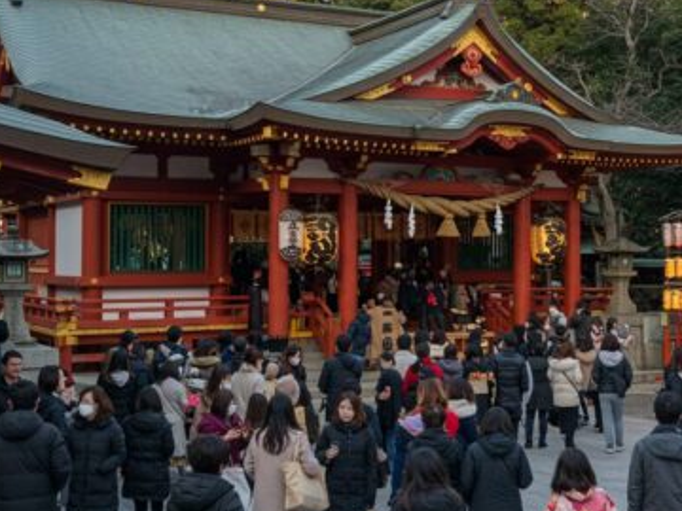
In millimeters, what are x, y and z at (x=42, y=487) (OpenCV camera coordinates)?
(-1948, 1525, 6880)

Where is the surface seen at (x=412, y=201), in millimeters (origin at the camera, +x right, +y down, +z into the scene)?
(1394, -1057, 19792)

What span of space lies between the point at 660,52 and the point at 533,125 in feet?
38.7

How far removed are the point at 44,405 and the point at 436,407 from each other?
323cm

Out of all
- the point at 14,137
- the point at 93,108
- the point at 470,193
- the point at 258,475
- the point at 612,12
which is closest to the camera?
the point at 258,475

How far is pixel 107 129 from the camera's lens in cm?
1773

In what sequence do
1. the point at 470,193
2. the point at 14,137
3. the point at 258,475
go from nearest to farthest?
the point at 258,475
the point at 14,137
the point at 470,193

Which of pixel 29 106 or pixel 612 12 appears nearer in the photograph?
pixel 29 106

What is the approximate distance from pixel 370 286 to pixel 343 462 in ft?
53.6

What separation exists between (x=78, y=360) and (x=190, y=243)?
321 centimetres

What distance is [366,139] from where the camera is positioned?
18.2 meters

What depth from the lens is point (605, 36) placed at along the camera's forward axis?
2915 cm

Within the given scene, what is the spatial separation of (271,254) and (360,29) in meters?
9.05

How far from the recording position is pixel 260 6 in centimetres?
2539

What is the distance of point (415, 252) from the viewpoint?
24255mm

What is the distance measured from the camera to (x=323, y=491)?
704 centimetres

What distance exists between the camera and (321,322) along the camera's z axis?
18.9 metres

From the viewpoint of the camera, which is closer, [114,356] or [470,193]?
[114,356]

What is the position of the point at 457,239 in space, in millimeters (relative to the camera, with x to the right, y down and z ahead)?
(2736, -379, 23643)

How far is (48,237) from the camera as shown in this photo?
20703 mm

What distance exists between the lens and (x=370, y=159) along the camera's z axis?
19.9m

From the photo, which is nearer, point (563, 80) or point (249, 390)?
point (249, 390)

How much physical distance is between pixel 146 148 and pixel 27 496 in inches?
517
